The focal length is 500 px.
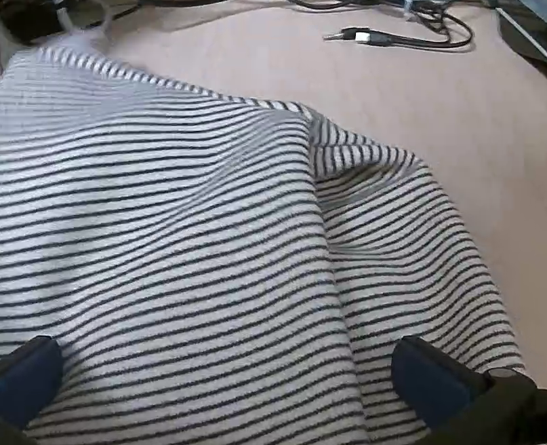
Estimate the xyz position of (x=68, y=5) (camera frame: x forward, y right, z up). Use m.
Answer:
(0.359, -0.162, 0.175)

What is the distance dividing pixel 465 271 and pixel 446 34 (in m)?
0.27

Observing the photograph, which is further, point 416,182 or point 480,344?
point 416,182

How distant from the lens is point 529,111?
0.896ft

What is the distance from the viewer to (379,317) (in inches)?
5.36

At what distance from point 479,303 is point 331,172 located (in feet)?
0.23

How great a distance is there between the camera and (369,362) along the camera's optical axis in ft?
0.42

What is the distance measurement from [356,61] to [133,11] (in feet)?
0.71

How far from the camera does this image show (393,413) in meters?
0.12

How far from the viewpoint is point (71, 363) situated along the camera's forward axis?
127mm

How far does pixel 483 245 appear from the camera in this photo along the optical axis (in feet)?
0.63

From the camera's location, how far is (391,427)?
11.8cm

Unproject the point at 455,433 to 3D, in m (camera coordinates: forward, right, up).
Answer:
(0.068, 0.027, -0.031)

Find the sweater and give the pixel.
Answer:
(153, 254)

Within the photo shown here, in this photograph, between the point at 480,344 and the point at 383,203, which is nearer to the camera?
the point at 480,344

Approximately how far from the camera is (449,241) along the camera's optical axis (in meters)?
0.16

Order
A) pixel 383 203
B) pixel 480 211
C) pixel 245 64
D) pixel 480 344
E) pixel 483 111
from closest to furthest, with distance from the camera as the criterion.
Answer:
pixel 480 344 → pixel 383 203 → pixel 480 211 → pixel 483 111 → pixel 245 64

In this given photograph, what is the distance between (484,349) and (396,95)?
19.1cm
